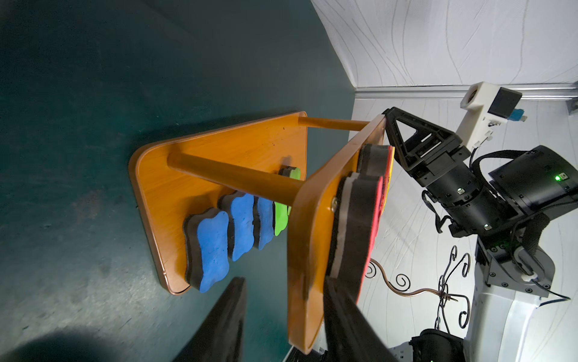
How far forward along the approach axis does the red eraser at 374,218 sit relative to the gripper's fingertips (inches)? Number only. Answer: 0.7
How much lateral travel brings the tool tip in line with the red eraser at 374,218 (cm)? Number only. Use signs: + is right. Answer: 4.3
